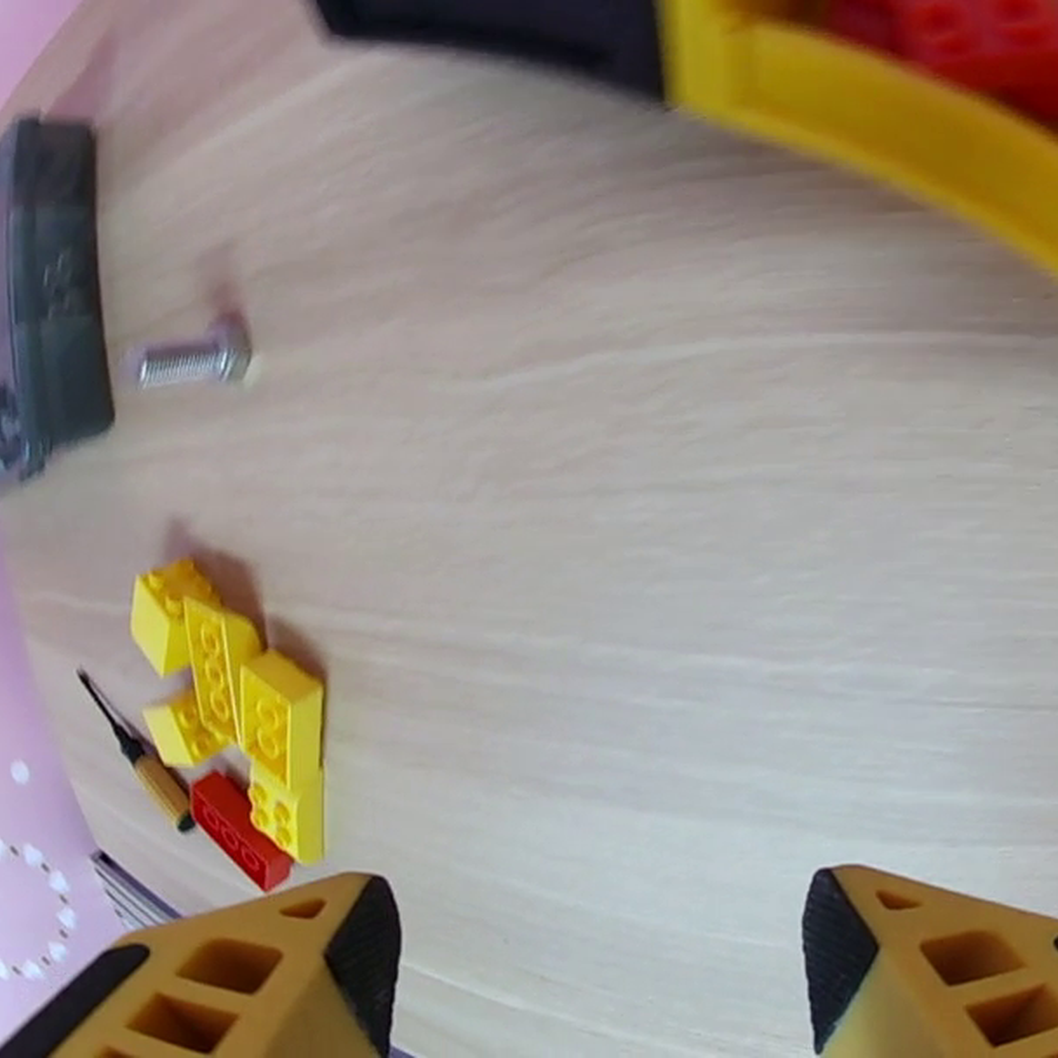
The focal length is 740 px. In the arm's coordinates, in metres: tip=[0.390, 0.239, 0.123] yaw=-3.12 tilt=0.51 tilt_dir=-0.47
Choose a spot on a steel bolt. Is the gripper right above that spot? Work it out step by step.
Steel bolt: pixel (195, 362)
Where the gripper would land: (789, 638)
Gap right in the picture ≈ -0.209 m
Gap up in the picture ≈ 0.080 m
Picture right, in the arm's axes = (cos(yaw), sin(yaw)) = (cos(-3.12), sin(-3.12)) = (-1.000, -0.022)
Picture up, in the arm's axes = (-sin(yaw), cos(yaw)) = (0.022, -1.000)
Move = gap right × picture right + gap up × picture up = -0.209 × (-1.000, -0.022) + 0.080 × (0.022, -1.000) = (0.211, -0.075) m
Goal = tip + move = (0.390, 0.239) + (0.211, -0.075) = (0.601, 0.164) m
Length of the move = √(0.211² + (-0.075)²) = 0.224 m
Lined up (within 0.02 m)? 0.224 ≥ 0.02, so no
